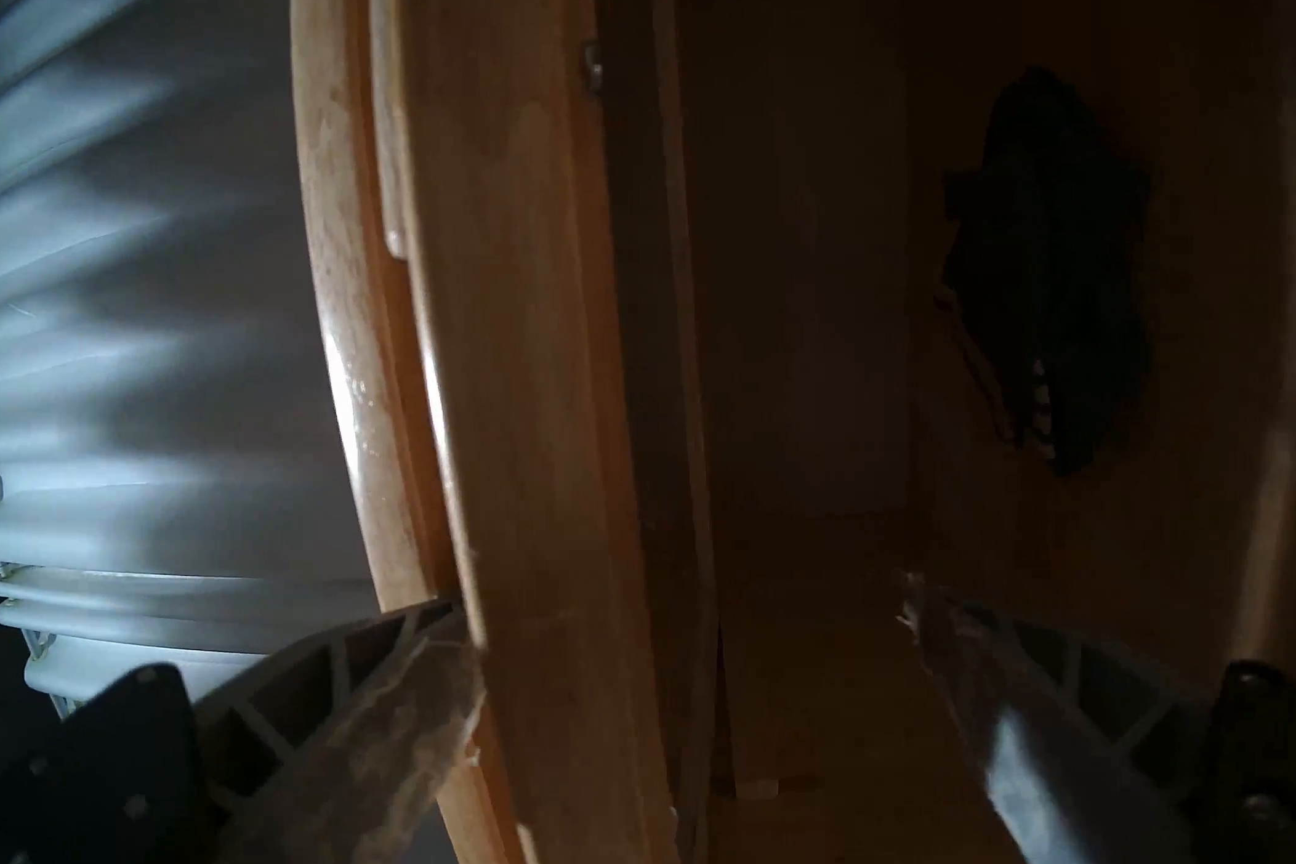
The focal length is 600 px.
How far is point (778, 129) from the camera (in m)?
0.346
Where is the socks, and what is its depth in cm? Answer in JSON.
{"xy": [1047, 265], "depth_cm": 17.8}
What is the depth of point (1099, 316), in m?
0.175
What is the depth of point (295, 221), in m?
0.862
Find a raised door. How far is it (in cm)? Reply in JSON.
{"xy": [528, 331], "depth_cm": 6.8}
